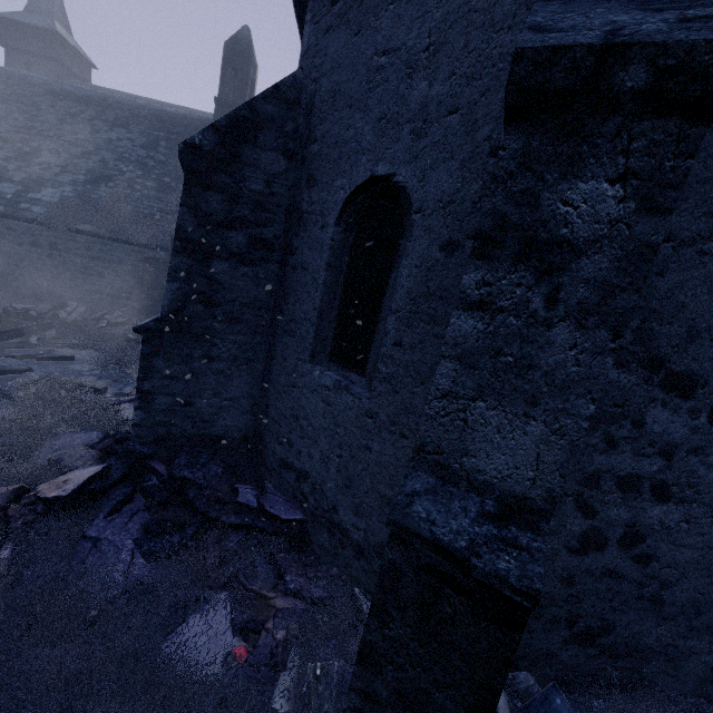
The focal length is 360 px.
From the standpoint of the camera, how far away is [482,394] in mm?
1512

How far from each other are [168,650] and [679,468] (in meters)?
4.03

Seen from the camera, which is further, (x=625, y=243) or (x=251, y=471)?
(x=251, y=471)

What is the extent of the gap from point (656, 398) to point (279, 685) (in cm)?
341

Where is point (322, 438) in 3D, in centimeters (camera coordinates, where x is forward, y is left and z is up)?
(373, 36, -86)

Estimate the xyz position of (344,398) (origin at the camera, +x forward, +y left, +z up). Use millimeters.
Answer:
(3486, 114, -409)

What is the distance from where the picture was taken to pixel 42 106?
15.2m

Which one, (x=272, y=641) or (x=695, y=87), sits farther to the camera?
(x=272, y=641)

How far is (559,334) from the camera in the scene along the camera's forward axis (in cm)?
139

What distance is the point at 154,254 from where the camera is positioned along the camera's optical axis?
474 inches

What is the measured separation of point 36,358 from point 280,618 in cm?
813

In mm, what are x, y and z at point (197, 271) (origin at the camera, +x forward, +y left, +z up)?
(3891, 1733, 930)

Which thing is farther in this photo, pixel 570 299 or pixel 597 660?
pixel 597 660

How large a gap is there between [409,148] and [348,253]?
1078mm

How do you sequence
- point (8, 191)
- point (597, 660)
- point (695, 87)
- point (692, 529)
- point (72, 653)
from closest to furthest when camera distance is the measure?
point (695, 87) < point (72, 653) < point (692, 529) < point (597, 660) < point (8, 191)

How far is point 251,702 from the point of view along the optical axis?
7.67 ft

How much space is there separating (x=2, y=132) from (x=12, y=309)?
32.9ft

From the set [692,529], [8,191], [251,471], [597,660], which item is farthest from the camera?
[8,191]

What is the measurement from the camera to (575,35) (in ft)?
4.25

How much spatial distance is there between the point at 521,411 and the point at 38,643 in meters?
3.48

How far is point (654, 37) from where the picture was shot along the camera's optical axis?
1174mm

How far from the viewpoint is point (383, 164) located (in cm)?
314

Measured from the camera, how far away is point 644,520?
265cm
